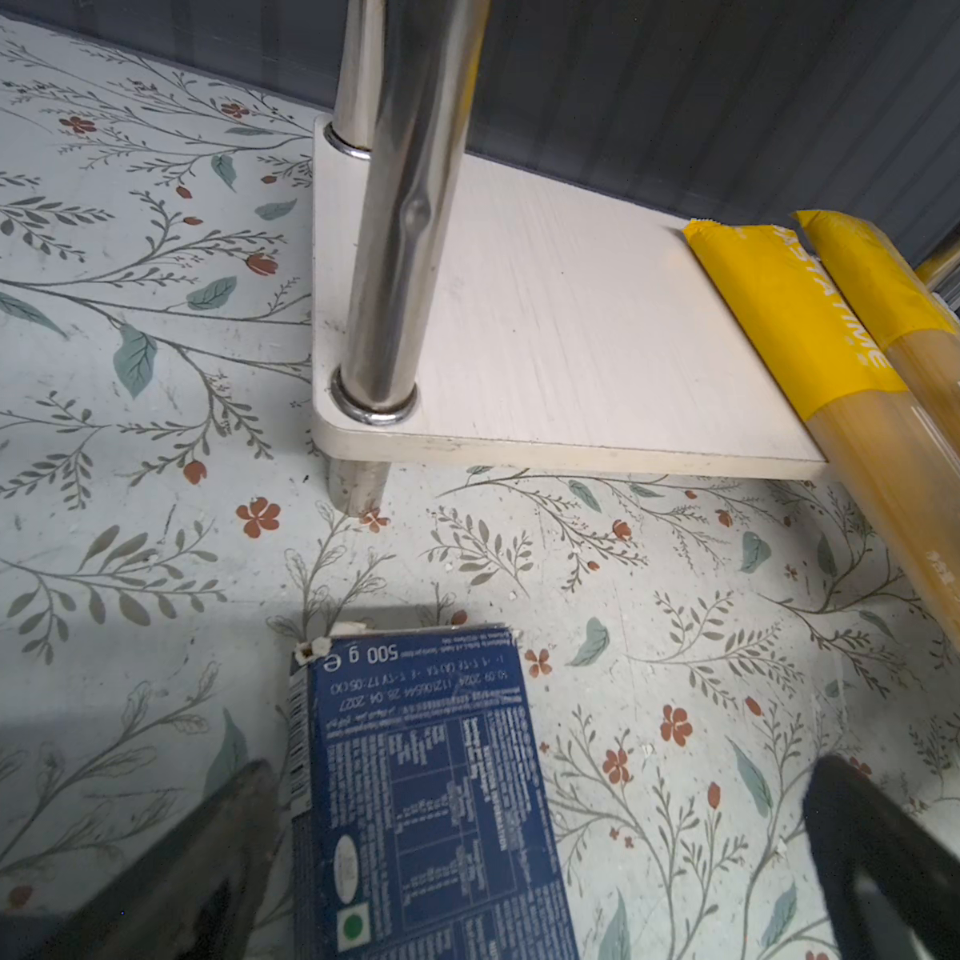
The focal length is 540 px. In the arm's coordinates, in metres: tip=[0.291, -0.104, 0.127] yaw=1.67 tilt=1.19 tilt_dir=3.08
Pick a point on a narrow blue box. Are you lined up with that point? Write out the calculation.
Narrow blue box: pixel (432, 825)
Where the gripper would land if lowered straight down: (439, 848)
Gap right in the picture ≈ -0.002 m
Gap up in the picture ≈ 0.005 m
Picture right, in the arm's axes = (cos(yaw), sin(yaw)) = (cos(1.67), sin(1.67)) = (-0.099, 0.995)
Picture up, in the arm's axes = (-sin(yaw), cos(yaw)) = (-0.995, -0.099)
Move = gap right × picture right + gap up × picture up = -0.002 × (-0.099, 0.995) + 0.005 × (-0.995, -0.099) = (-0.005, -0.002) m
Goal = tip + move = (0.291, -0.104) + (-0.005, -0.002) = (0.286, -0.106) m
Length of the move = √((-0.005)² + (-0.002)²) = 0.005 m
Lined up (within 0.02 m)? 0.005 < 0.02, so yes
